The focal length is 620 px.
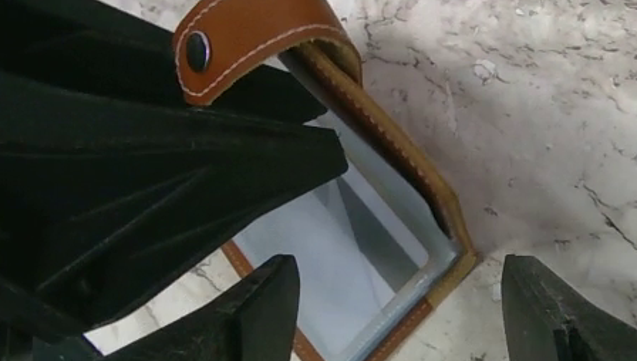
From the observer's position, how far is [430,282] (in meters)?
0.192

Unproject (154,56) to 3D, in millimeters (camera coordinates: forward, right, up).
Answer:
(160, -39, 30)

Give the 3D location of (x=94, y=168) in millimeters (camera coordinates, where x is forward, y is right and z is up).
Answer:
(142, -47, 2)

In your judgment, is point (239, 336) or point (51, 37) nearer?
point (239, 336)

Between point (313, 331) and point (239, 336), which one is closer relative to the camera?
point (239, 336)

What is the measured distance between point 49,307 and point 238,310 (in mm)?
65

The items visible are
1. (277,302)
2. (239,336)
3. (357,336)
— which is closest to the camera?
(239,336)

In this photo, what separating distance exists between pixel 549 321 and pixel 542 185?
9.9 centimetres

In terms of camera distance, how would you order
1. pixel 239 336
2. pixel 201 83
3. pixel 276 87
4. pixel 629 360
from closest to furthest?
pixel 629 360 → pixel 239 336 → pixel 201 83 → pixel 276 87

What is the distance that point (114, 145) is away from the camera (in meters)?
0.132

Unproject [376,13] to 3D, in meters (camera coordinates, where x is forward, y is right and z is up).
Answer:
(0.223, 0.021, 0.060)

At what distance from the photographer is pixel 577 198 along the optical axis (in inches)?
7.04

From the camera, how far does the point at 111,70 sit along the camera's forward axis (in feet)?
0.523

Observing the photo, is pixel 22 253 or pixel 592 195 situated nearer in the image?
pixel 22 253

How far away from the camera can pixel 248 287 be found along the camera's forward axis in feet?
0.401

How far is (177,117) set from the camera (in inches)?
5.64

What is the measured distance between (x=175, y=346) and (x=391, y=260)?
11.3cm

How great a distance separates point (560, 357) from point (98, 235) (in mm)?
107

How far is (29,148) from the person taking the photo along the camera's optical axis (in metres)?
0.121

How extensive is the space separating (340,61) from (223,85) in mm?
35

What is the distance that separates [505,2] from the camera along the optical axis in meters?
0.191

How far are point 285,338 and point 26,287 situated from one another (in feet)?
0.190

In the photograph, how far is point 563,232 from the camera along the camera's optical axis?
182mm
